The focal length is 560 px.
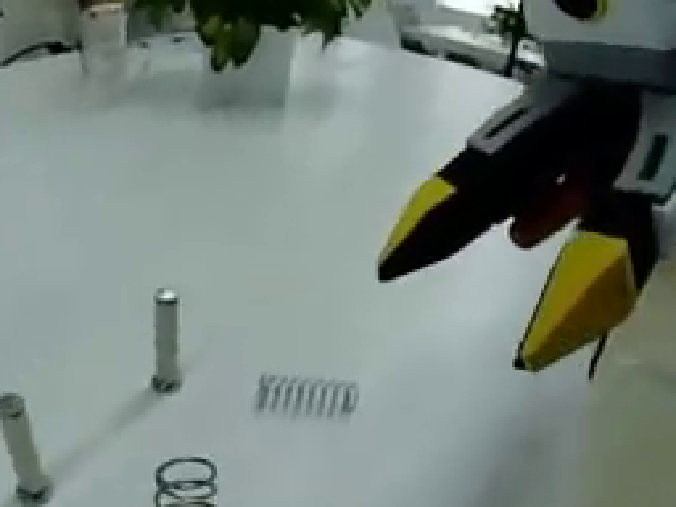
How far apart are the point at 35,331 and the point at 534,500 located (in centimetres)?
30.2

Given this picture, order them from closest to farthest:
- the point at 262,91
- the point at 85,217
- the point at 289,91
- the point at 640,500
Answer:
the point at 85,217
the point at 262,91
the point at 289,91
the point at 640,500

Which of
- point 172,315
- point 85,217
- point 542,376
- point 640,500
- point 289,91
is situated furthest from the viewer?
point 640,500

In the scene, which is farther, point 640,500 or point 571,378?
point 640,500

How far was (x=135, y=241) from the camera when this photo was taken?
414 millimetres

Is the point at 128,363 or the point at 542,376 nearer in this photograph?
the point at 128,363

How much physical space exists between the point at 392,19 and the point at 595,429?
2.599 m

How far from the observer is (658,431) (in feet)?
5.331

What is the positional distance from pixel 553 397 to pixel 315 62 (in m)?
1.166

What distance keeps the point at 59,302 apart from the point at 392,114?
2.302ft

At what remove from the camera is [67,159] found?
556mm

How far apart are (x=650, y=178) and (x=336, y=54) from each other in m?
1.448

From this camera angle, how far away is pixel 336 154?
671mm

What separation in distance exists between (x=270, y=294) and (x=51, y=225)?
201 mm

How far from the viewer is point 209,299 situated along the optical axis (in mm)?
358

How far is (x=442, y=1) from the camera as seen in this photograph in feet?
16.942

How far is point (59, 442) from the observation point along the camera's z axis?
230 millimetres

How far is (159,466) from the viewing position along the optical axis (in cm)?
23.3

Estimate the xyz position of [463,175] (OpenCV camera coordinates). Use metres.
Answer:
(0.053, -0.033, 0.231)

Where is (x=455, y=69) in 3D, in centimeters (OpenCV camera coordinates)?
(39.6, -58.6, 170.3)

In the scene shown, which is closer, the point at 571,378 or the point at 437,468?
the point at 437,468

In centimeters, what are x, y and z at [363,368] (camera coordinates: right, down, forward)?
(1.6, 6.6, 32.4)

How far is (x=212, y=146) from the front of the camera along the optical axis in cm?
63.9
